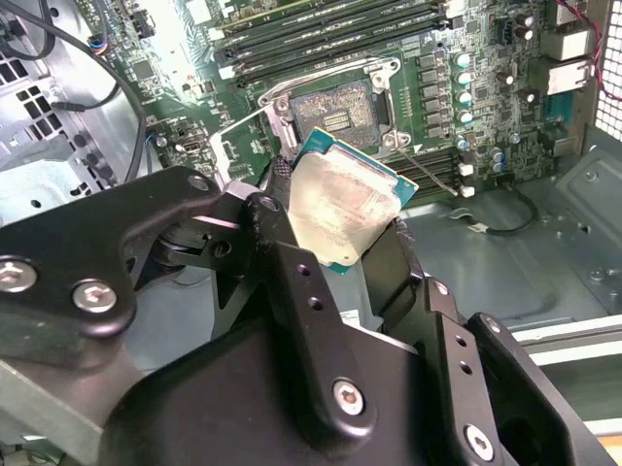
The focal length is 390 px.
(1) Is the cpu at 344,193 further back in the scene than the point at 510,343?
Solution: Yes
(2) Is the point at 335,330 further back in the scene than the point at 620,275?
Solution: No
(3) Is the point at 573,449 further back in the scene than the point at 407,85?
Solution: No
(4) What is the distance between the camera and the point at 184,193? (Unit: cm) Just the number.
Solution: 9.6
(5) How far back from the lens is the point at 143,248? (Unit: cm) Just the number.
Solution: 8.4
